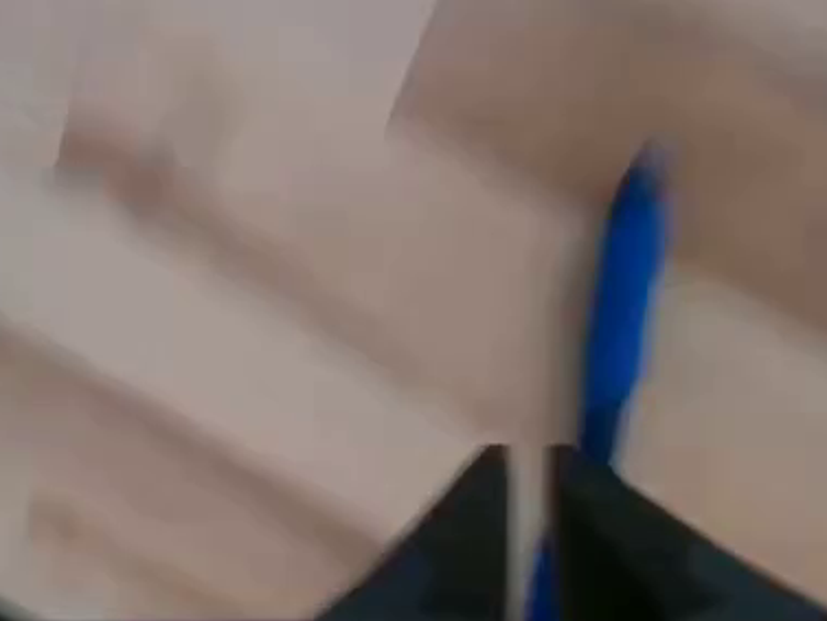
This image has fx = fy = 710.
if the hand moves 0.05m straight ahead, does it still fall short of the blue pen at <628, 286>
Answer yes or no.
No.

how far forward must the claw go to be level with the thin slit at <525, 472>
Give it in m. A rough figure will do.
Approx. 0.04m.

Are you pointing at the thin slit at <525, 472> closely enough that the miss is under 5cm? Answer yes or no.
Yes.

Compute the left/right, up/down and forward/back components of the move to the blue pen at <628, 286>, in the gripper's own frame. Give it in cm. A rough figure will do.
Right: 2cm, then up: 2cm, then forward: 3cm.

